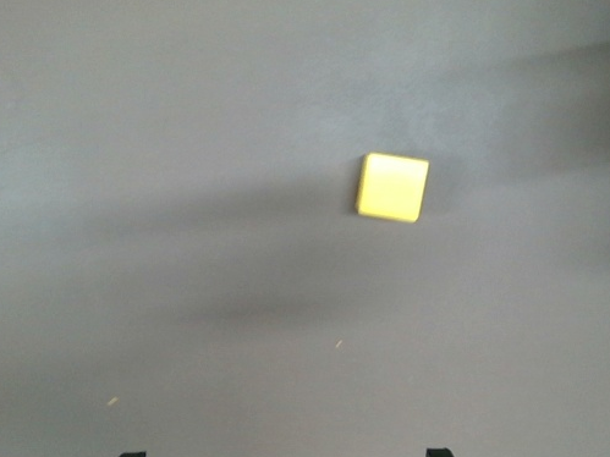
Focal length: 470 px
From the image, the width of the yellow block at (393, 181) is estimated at 5.2 centimetres.
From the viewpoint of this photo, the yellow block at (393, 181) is 38.0 centimetres away.
